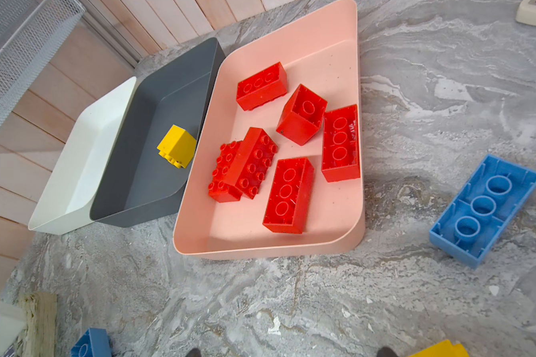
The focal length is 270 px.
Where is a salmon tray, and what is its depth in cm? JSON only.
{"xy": [276, 251], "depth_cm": 21.4}
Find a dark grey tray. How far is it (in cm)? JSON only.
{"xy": [156, 100], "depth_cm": 49.9}
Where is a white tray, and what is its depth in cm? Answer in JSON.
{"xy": [90, 142], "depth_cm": 57.1}
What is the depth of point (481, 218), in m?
0.17
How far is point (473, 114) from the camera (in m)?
0.22
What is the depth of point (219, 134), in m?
0.34
